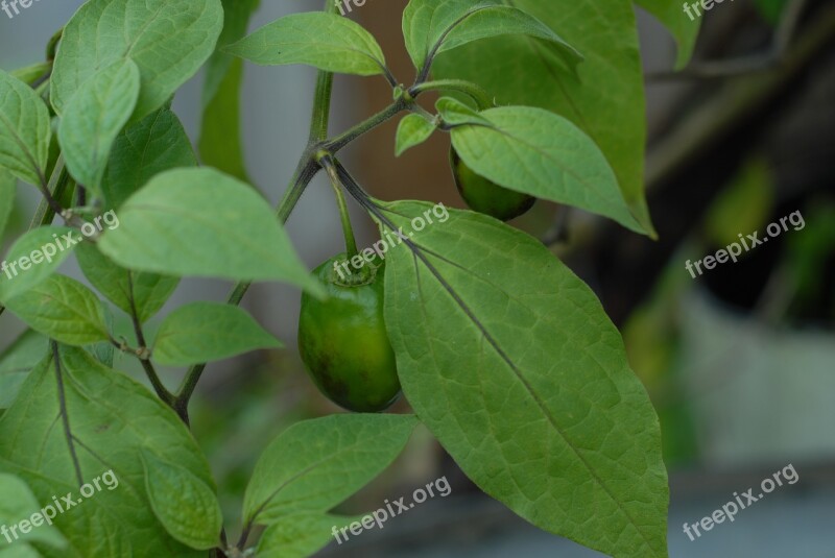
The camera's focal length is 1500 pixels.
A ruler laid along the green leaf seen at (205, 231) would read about 3 cm.
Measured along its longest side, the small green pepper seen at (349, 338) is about 3 cm.
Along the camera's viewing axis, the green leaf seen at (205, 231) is 24 cm out.
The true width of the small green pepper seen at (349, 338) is 2 cm.
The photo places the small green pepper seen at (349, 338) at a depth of 31 cm.
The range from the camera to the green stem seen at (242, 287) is 30 cm.
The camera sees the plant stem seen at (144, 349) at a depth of 30 cm.
